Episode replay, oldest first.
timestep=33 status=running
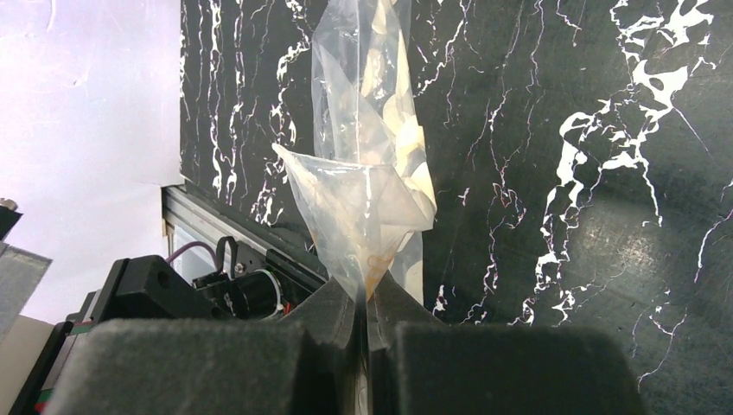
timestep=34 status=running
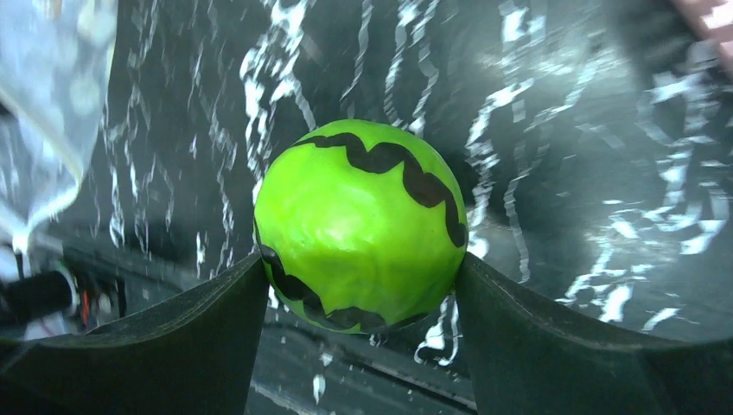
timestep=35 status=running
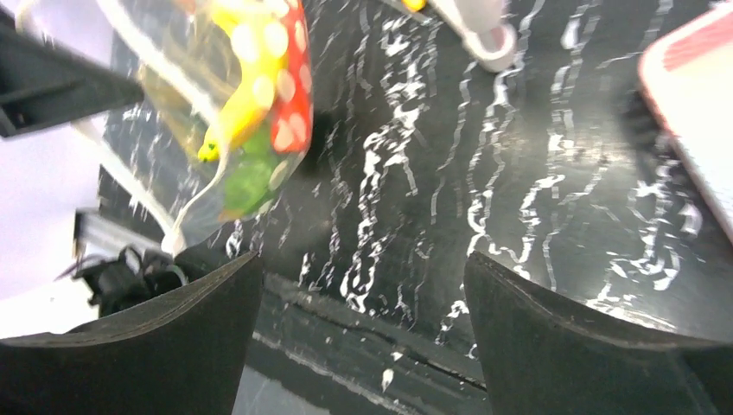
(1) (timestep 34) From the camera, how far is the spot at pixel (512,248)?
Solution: about 24.1 cm
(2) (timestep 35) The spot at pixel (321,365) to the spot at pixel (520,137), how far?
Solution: about 37.1 cm
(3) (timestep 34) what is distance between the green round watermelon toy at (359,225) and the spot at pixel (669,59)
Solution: about 19.1 cm
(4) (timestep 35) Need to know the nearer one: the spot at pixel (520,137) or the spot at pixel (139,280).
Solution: the spot at pixel (520,137)
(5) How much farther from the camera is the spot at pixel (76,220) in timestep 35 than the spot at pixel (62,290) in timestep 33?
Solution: 14.5 cm
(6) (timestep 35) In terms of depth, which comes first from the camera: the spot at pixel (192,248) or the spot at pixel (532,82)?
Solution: the spot at pixel (532,82)
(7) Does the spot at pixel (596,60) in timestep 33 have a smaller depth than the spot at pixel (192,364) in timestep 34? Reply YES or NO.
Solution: NO
